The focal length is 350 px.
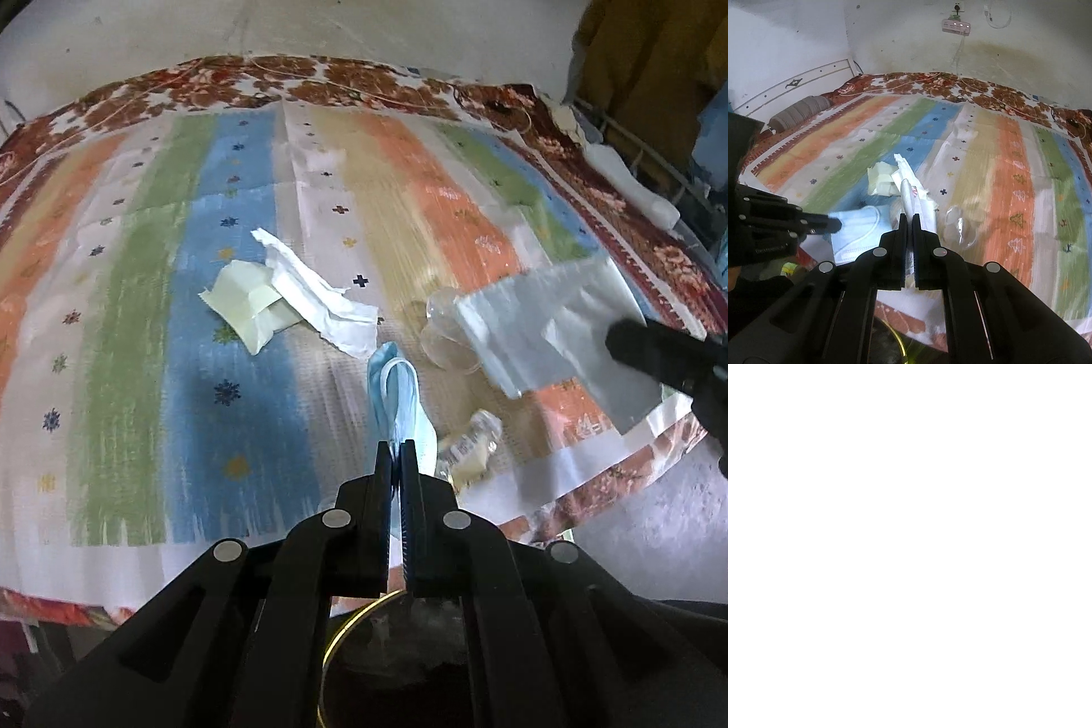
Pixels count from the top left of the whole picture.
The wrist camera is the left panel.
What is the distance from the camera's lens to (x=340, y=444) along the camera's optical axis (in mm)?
255

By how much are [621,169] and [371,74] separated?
2.751 feet

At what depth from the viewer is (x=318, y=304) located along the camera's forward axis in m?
0.291

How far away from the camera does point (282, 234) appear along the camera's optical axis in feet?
1.239

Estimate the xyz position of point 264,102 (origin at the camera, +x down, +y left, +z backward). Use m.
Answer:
(-0.621, 0.253, -0.626)

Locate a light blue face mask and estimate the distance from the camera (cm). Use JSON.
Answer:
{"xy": [394, 392], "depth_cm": 14.7}

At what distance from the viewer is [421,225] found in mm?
424

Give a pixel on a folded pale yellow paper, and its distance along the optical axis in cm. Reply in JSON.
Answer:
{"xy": [247, 305], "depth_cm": 23.8}

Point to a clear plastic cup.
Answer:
(444, 341)

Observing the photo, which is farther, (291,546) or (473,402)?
(473,402)

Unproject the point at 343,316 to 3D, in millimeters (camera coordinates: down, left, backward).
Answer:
(-43, 19, -311)

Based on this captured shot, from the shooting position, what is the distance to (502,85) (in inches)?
33.82

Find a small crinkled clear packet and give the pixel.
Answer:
(472, 446)

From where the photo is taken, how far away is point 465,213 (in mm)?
469

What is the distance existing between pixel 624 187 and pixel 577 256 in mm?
594

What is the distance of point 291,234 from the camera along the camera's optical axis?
37.9cm

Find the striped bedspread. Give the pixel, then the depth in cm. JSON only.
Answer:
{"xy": [136, 291], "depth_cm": 30.5}

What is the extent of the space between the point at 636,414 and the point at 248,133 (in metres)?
0.696

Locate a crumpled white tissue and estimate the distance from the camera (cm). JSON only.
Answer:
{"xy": [322, 305], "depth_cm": 29.2}

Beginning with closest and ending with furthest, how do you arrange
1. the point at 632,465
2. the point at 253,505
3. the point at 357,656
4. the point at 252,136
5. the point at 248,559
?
the point at 248,559, the point at 253,505, the point at 632,465, the point at 357,656, the point at 252,136

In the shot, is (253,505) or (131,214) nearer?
(253,505)

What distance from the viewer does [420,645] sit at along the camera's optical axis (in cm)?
35.2

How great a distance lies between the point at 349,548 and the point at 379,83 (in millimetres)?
1087
